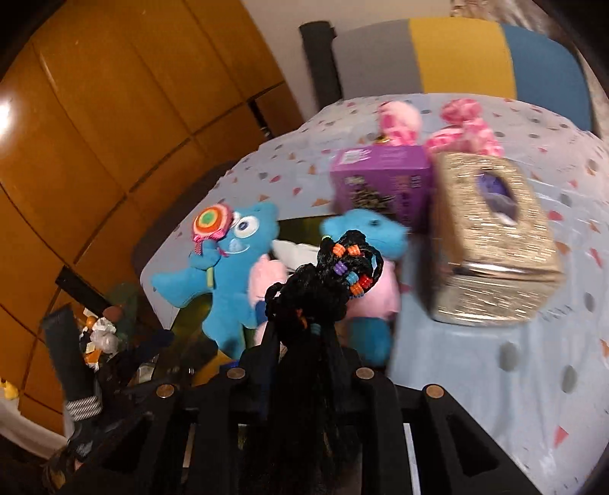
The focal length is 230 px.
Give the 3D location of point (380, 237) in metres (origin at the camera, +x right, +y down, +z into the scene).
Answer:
(0.070, -0.025, 0.192)

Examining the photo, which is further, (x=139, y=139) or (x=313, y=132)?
(x=139, y=139)

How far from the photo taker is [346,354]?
0.091 m

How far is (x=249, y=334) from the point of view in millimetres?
270

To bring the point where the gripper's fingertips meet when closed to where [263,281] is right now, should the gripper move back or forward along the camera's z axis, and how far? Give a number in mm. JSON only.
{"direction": "forward", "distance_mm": 111}

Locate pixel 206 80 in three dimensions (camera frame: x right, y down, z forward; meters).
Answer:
(-0.458, -0.913, 0.810)

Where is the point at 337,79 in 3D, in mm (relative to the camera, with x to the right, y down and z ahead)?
(181, -896, 844)

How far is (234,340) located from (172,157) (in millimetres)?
945

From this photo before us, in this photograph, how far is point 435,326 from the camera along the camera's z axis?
206 mm

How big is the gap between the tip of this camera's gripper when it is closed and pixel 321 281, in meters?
0.033

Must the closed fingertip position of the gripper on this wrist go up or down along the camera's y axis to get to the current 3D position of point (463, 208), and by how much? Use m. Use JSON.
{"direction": "up", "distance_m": 0.084}

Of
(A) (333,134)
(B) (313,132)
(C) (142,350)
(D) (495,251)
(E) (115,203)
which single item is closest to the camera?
(D) (495,251)

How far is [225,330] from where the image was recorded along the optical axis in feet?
0.828

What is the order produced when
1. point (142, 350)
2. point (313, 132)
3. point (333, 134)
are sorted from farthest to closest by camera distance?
1. point (313, 132)
2. point (333, 134)
3. point (142, 350)

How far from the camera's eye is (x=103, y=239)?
67.7cm

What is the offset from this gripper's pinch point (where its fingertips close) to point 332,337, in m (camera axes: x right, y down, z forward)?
(0.013, -0.005, -0.030)

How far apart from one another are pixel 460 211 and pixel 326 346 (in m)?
0.155

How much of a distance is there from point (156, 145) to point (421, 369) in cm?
110.9

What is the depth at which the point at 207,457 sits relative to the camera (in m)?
0.041

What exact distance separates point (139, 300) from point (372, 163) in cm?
62.5

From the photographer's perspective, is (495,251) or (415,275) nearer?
(495,251)

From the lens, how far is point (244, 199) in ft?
1.788

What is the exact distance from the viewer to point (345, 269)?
11.9 centimetres

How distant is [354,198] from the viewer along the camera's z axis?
27.9 centimetres

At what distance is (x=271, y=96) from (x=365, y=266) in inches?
56.15

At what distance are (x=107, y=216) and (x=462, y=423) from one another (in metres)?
1.046
